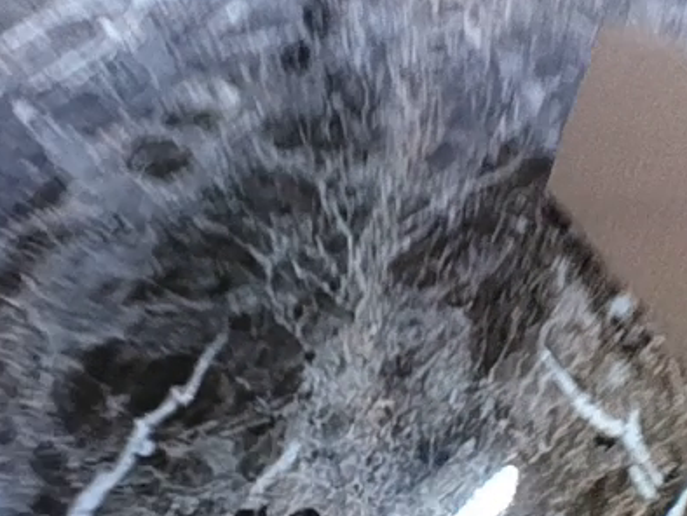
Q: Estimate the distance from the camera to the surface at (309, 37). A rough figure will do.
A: ~0.19m
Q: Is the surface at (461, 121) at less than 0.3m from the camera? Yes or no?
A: yes
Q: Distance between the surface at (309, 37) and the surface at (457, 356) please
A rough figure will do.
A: ~0.11m
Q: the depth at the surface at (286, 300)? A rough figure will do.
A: ~0.17m
